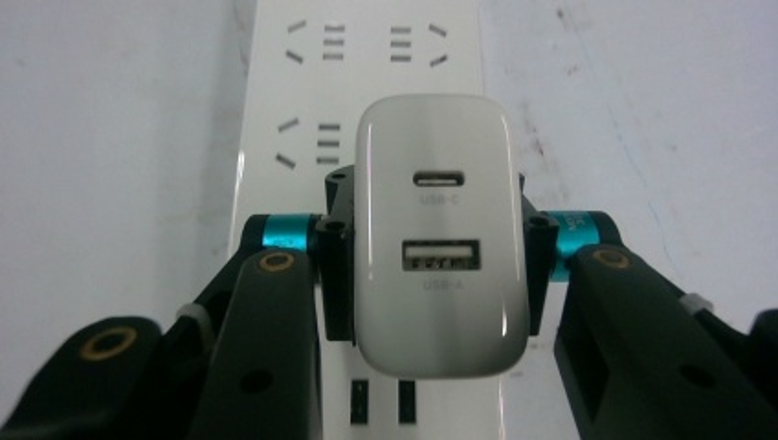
How far away from the viewer does the strip @ (367, 55) sit? Measure in m.
Answer: 0.149m
How wide must the gripper open to fit around the white USB charger @ (441, 239)? Measure in m.
Answer: 0.034m
What would a ruler say the white USB charger @ (441, 239) is, lengthwise? Measure in m.
Answer: 0.060m
